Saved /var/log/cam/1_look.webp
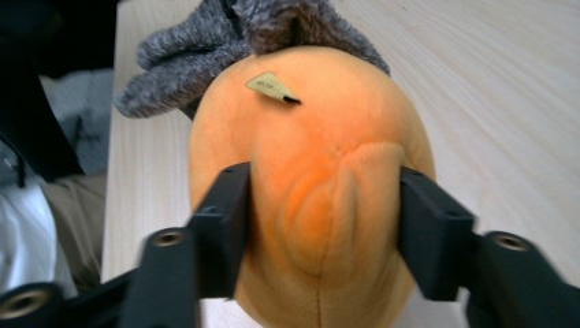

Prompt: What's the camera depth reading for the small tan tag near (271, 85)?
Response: 93 mm

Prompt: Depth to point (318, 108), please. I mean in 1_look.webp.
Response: 88 mm

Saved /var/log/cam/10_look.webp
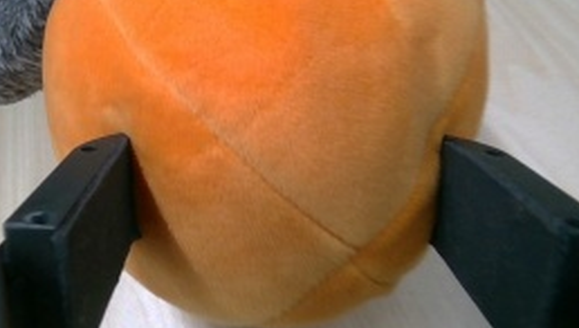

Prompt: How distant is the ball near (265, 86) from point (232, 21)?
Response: 13 mm

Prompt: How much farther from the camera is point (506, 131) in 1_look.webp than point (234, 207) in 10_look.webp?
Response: 141 mm

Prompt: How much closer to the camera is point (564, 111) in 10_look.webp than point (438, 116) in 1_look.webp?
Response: 38 mm

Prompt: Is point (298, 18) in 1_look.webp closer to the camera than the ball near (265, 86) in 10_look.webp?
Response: no

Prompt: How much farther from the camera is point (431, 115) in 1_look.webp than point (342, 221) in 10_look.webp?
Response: 157 mm

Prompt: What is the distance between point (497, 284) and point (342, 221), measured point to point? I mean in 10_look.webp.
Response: 26 mm

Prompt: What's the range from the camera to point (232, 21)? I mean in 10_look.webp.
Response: 82 mm

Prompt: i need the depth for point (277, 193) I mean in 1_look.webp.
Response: 82 mm

